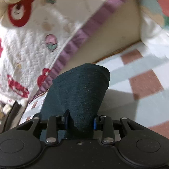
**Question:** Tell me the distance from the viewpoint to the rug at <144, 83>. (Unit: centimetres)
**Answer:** 18.7 cm.

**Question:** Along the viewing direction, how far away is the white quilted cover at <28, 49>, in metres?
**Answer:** 0.408 m.

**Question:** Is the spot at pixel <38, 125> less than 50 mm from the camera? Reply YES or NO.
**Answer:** NO.

